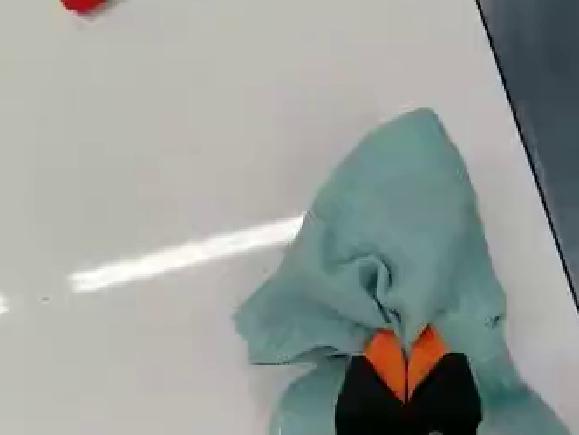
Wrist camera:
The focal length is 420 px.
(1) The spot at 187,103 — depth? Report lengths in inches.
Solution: Approximately 13.8 in.
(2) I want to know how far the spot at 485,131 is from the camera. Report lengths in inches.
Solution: Somewhere near 11.2 in.
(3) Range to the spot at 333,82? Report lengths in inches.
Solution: Roughly 12.7 in from the viewpoint.
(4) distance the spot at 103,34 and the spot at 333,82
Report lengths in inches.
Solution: Around 7.0 in.
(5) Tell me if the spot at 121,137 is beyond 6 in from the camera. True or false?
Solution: true
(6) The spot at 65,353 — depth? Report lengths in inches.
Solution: I'd estimate 13.6 in.
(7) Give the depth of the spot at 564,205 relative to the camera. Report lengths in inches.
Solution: Looks like 37.6 in.
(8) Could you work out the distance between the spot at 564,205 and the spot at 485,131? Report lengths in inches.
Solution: Around 34.4 in.
